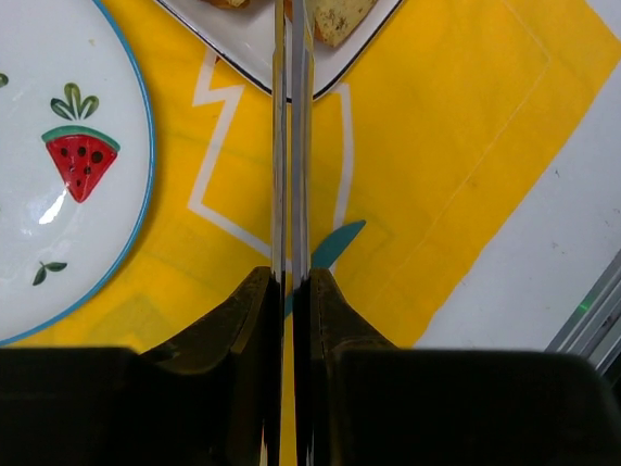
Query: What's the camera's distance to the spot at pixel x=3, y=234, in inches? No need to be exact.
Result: 8 in
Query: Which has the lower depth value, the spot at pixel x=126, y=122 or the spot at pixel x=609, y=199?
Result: the spot at pixel x=126, y=122
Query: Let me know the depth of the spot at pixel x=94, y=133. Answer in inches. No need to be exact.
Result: 8 in
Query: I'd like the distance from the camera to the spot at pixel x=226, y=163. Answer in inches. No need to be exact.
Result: 9 in
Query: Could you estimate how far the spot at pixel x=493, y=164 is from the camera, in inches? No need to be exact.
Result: 11 in
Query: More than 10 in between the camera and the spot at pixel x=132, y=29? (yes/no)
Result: no
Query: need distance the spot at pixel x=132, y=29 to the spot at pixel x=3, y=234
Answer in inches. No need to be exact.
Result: 5 in
